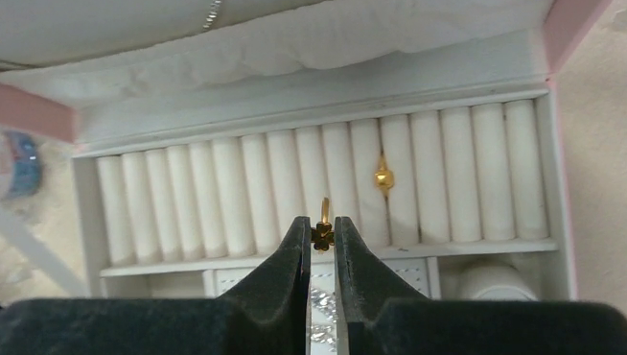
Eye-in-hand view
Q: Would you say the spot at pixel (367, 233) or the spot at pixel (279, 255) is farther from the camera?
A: The spot at pixel (367, 233).
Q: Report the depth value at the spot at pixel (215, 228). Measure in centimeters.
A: 21.1 cm.
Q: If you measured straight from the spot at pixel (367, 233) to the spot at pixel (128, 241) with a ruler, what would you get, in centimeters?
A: 12.7 cm.
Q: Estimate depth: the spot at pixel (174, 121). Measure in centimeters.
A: 20.0 cm.
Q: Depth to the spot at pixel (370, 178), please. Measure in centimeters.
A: 19.1 cm.
